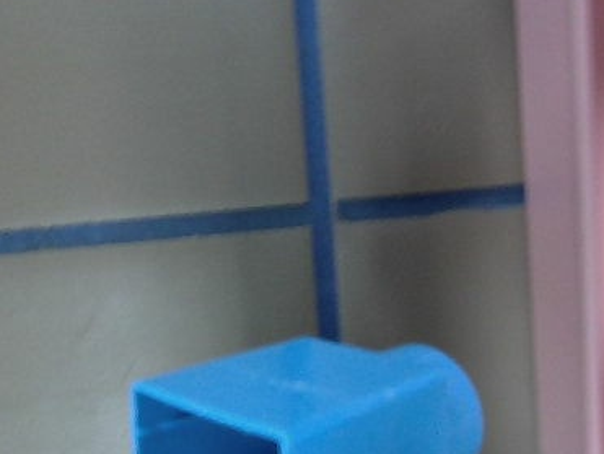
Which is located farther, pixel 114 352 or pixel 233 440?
pixel 114 352

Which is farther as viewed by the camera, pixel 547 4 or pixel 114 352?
pixel 114 352

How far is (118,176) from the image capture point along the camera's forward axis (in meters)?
0.344

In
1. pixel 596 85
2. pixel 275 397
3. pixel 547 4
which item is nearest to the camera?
pixel 275 397

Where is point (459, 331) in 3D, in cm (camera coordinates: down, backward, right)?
(4.7, -33.7, 7.2)

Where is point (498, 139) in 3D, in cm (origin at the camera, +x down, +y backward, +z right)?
(-4.0, -33.6, 8.8)

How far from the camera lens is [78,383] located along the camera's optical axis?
1.132 ft

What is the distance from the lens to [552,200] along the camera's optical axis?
28.1cm

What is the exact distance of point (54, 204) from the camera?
0.345m

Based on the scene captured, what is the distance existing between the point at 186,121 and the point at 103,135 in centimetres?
3.6

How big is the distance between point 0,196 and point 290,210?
12.6 cm

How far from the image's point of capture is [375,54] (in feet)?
1.114

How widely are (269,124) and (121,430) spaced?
0.152 m

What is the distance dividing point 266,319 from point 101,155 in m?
0.102

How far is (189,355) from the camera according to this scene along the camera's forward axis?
13.51 inches

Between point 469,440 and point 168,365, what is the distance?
0.214 m

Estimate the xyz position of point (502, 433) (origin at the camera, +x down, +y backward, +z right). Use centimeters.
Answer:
(9.5, -33.6, 9.2)

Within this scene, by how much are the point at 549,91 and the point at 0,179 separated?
9.23 inches

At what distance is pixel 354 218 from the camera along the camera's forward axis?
0.340 metres

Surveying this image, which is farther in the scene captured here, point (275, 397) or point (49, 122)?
point (49, 122)

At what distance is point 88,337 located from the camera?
1.132 ft

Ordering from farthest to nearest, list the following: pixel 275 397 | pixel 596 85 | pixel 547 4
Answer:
pixel 596 85, pixel 547 4, pixel 275 397

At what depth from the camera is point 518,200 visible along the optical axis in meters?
0.335
